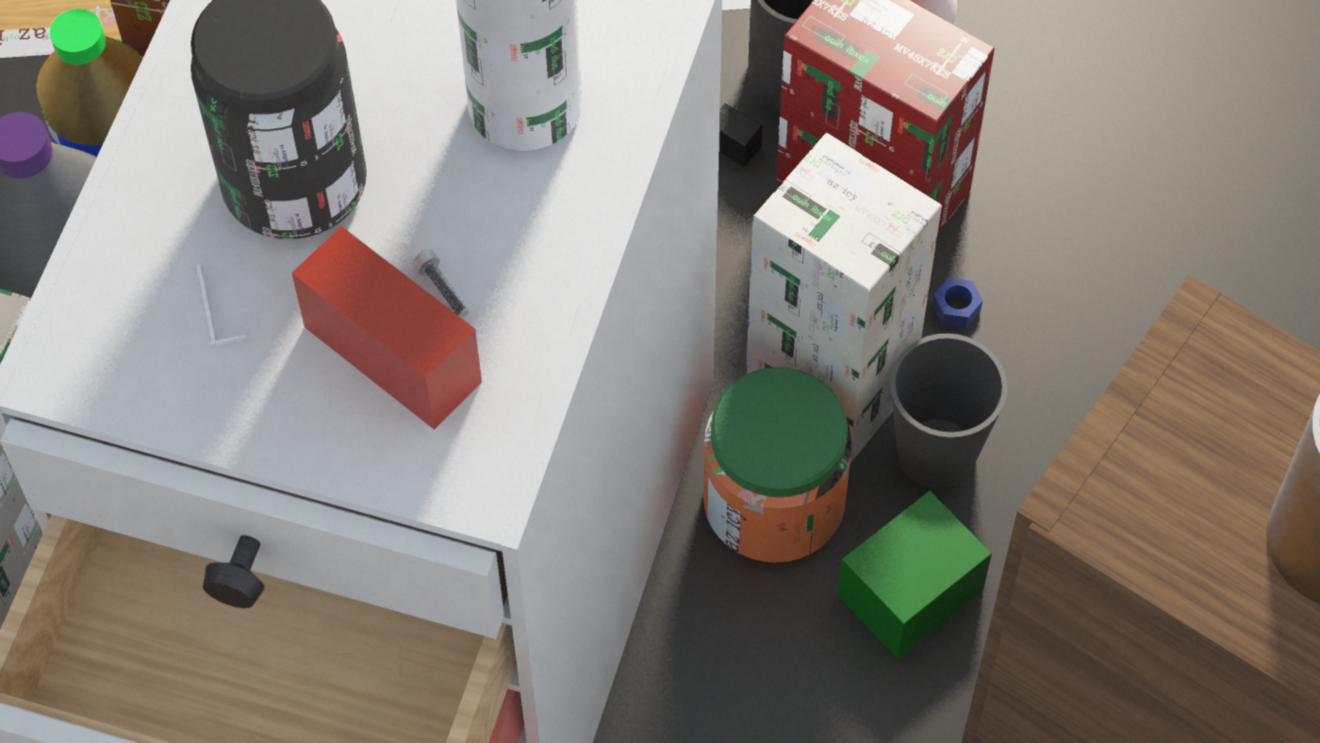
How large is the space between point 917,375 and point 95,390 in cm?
57.0

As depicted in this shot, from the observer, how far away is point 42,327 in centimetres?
130.0

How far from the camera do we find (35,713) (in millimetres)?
1310

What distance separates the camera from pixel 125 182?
133.6 cm

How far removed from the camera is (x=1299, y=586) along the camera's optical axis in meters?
1.338

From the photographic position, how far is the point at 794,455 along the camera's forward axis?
1618mm

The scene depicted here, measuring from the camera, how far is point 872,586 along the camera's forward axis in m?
1.633

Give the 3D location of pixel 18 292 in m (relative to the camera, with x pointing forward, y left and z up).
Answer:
(1.524, 0.337, 0.041)

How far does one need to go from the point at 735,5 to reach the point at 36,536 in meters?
1.195

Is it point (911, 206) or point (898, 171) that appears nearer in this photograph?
point (911, 206)

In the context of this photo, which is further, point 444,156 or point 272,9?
point 444,156

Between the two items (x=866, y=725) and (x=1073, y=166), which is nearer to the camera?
(x=866, y=725)

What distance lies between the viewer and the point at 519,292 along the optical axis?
51.48 inches

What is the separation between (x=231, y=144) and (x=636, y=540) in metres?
0.437

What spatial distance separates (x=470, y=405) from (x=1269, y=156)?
0.735 m

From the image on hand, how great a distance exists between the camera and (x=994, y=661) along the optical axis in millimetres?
1515

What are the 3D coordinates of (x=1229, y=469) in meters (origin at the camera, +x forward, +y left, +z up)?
(1.374, -0.270, -0.046)
